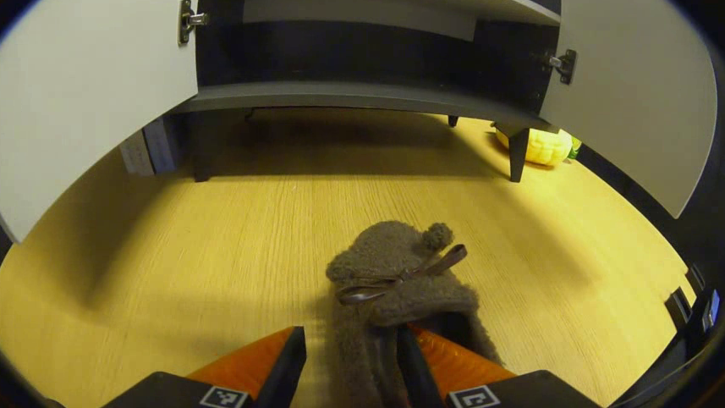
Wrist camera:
the yellow toy located at (543, 146) depth estimate (centimetres):
41
the shoe cabinet located at (361, 98) depth estimate (centimetres):
26
the surface at (167, 125) depth estimate (centimetres):
29
